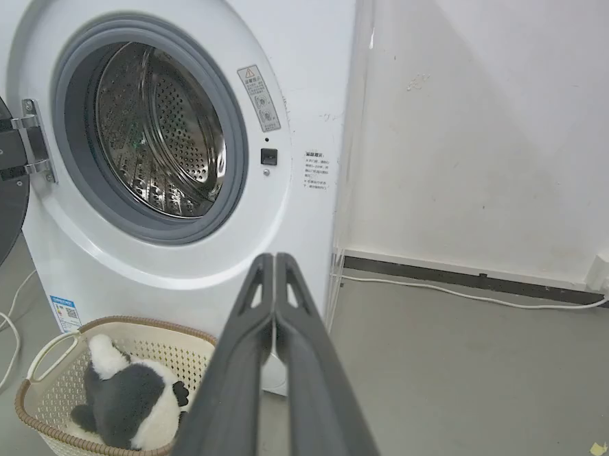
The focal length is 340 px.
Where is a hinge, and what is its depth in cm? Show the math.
Pixel: (25, 124)
Opposite edges: (28, 174), (32, 100)
Apparent size = √((32 − 28)² + (174 − 100)²) = 74 px
True size ≈ 11.9 cm
Distance from the camera = focal length × true size / apparent size = 340 × 11.9 / 74 = 54.7 cm
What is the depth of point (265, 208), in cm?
48.6
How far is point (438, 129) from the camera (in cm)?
82.4
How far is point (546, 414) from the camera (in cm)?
62.4
